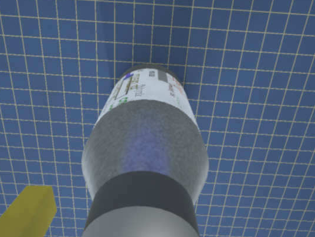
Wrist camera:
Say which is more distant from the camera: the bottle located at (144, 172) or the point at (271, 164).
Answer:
the point at (271, 164)
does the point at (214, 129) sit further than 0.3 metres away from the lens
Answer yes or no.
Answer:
no
